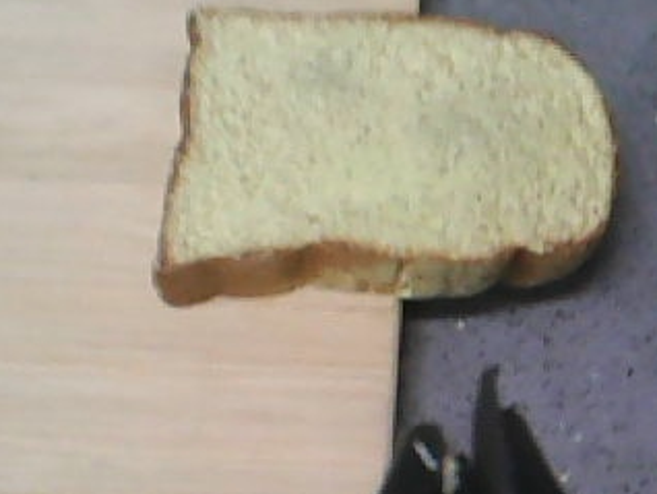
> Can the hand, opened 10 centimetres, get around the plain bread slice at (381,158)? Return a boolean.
False
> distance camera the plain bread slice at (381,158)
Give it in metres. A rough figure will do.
Roughly 0.32 metres
